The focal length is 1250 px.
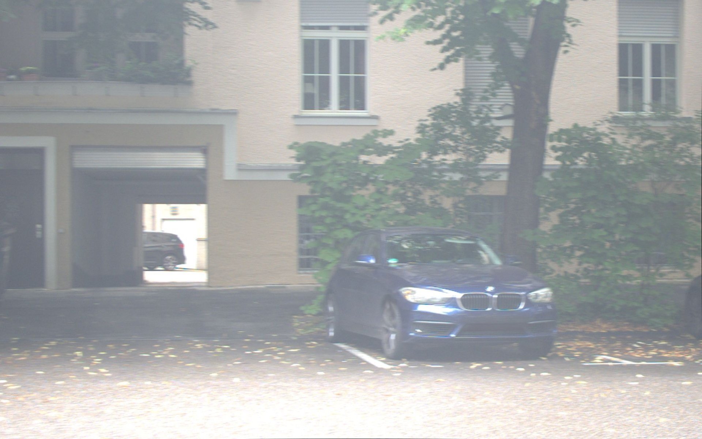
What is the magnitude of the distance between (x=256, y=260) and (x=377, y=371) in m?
11.5

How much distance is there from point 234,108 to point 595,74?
22.7 ft

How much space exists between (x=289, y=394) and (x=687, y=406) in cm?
308

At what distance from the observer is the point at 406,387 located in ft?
34.2

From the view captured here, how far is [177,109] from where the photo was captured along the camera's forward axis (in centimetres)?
2297

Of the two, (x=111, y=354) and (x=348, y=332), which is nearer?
(x=111, y=354)

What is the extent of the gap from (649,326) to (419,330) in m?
6.01

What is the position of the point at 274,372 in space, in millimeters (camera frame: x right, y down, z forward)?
(-698, 1469, 11744)

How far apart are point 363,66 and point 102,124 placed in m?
6.32

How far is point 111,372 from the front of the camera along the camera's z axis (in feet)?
38.5

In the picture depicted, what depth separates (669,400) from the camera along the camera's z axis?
9819 millimetres

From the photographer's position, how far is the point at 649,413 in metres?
9.00

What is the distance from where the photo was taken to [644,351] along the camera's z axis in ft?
46.8

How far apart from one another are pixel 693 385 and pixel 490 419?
2.72 metres

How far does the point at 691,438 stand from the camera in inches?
318

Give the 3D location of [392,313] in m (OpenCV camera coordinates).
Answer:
(0.46, 1.03, 13.23)

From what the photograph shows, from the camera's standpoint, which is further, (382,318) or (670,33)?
(670,33)

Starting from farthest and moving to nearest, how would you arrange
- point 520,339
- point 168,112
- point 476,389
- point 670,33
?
1. point 670,33
2. point 168,112
3. point 520,339
4. point 476,389

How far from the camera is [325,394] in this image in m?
10.1

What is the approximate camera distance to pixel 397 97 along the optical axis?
2352 cm

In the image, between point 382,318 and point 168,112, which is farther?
point 168,112

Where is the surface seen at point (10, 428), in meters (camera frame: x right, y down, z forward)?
(-2.31, 1.45, 8.56)

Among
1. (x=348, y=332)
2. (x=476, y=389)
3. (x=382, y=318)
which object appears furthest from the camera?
(x=348, y=332)
